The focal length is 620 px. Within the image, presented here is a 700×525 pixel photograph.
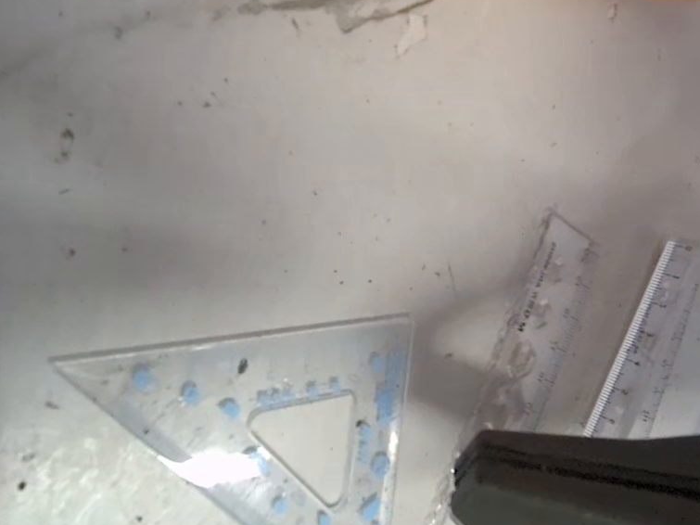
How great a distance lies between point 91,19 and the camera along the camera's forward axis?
0.336ft

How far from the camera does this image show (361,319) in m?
0.15

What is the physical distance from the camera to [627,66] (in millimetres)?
199

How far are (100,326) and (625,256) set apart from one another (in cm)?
17.5

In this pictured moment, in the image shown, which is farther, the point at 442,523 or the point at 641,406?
the point at 641,406

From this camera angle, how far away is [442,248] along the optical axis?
0.17 m

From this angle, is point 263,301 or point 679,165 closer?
point 263,301

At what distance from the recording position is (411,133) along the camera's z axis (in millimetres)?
151

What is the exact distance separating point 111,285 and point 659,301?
20.1 cm

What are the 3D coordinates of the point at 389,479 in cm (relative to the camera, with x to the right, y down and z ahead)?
(1.0, 5.5, 17.2)

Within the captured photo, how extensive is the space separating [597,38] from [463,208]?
64 mm

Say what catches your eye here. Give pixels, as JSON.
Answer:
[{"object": "clear set square", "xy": [177, 401]}]

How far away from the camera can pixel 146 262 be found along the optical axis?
11.7 centimetres

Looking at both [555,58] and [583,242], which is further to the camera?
[583,242]

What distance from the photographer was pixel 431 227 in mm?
162

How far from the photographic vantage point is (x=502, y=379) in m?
0.19

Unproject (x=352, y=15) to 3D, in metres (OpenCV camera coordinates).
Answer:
(0.000, -0.049, 0.135)

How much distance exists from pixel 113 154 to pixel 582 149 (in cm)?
14.0
